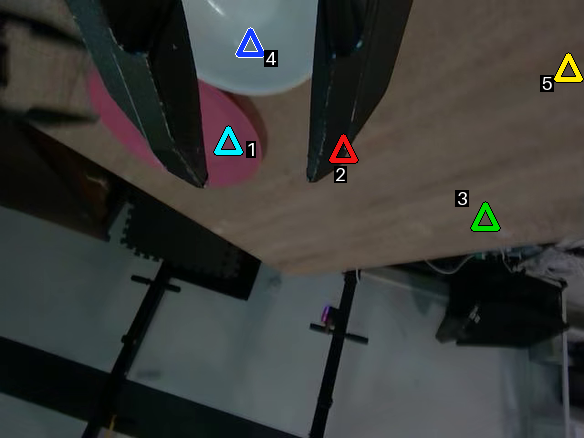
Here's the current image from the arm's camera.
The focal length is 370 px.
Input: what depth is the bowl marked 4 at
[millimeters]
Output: Around 315 mm.
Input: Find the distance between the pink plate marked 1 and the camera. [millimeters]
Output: Around 461 mm.
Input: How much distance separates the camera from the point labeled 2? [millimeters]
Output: Around 86 mm.
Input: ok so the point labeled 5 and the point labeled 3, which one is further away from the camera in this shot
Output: The point labeled 3.
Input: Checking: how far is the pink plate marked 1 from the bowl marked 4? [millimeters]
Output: Around 161 mm.
